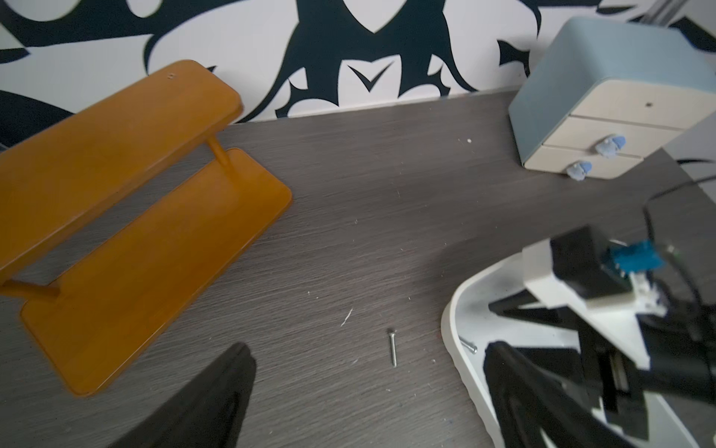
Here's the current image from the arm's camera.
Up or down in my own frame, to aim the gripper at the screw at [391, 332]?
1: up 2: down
2

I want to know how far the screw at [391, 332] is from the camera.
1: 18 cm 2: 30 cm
2

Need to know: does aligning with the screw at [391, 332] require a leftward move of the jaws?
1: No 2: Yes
1

